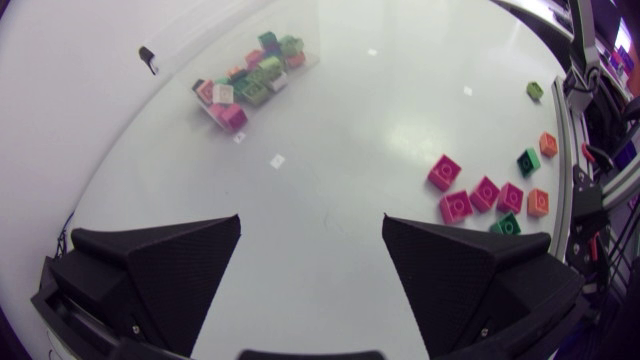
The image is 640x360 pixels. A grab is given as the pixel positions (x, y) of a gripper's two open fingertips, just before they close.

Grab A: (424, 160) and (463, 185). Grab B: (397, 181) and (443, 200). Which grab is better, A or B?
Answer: A

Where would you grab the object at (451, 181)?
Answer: [[427, 165], [457, 186]]

